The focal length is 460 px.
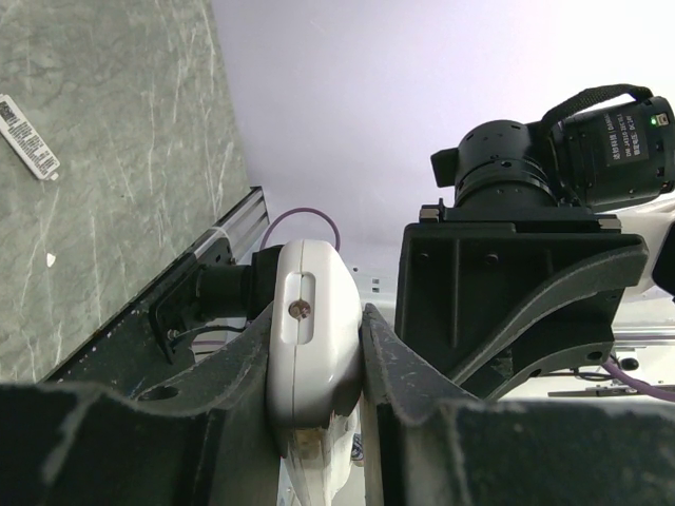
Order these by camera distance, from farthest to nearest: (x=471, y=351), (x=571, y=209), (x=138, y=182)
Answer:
(x=138, y=182), (x=571, y=209), (x=471, y=351)

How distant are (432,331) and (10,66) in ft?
1.101

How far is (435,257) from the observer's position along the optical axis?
8.13 inches

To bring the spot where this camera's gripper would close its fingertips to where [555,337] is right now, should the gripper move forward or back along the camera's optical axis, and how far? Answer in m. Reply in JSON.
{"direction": "forward", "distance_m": 0.070}

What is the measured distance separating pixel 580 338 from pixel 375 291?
30.5cm

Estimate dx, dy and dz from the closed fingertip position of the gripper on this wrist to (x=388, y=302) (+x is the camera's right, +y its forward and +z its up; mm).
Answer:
(61, 357, -36)

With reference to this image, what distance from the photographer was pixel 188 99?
1.853ft

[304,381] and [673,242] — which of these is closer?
[304,381]

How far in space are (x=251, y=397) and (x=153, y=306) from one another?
0.412m

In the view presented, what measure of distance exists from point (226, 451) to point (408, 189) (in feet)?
2.339

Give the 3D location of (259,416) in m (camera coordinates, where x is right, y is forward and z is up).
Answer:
(-0.014, 0.085, -0.031)

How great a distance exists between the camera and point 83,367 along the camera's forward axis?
363 mm

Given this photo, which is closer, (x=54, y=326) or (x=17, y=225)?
(x=17, y=225)

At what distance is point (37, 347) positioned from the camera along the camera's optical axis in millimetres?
324

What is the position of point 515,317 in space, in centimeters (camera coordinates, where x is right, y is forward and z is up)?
(7.0, 17.8, -2.6)

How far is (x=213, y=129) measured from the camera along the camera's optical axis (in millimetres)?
632

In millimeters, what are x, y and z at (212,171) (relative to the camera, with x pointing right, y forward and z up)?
(-168, 619, 110)

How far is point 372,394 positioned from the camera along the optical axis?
0.267 ft

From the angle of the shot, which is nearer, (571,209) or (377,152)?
(571,209)

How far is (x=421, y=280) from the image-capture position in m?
0.202

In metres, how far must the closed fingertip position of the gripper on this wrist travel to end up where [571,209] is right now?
0.130

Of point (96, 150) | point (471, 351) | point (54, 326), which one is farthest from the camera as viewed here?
point (96, 150)

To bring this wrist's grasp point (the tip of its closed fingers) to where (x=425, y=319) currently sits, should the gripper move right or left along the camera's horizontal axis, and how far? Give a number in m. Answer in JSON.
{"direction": "right", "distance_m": 0.040}

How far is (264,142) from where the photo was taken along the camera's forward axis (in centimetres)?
75.4

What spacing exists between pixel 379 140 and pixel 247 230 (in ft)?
0.829

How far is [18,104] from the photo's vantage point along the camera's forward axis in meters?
0.321
